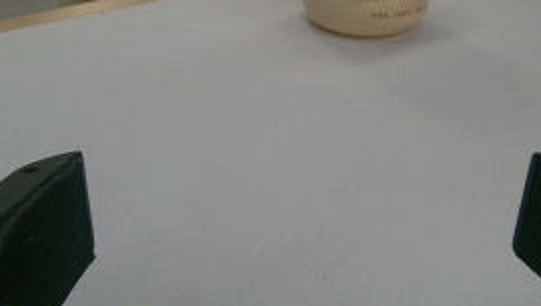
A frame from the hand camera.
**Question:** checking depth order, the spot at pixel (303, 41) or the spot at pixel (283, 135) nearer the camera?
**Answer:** the spot at pixel (283, 135)

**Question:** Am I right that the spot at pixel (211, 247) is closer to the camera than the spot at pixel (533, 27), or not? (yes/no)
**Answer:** yes

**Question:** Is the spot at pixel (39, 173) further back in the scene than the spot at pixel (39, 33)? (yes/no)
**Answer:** no

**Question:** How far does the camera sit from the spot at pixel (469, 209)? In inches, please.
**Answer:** approximately 8.0 inches

